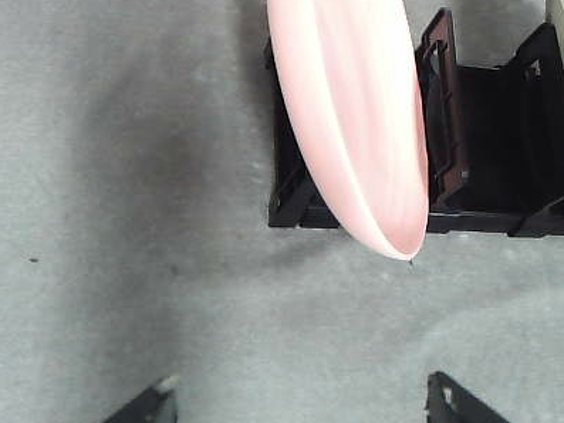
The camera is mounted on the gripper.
**Question:** Where in the image can you see the pink plate?
**Answer:** (350, 70)

**Question:** How far is the point at (121, 230) from where the picture was taken in centimetres? Leave out the unit.
**Answer:** 36.4

**Question:** What is the Euclidean distance between the point at (186, 51) and the point at (514, 240) in centimetres? Leave out the unit.
**Answer:** 24.5

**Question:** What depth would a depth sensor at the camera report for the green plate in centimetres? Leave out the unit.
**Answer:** not in frame

**Question:** What is the depth value of the rack at (492, 171) in centimetres? Leave out the unit.
**Answer:** 42.2

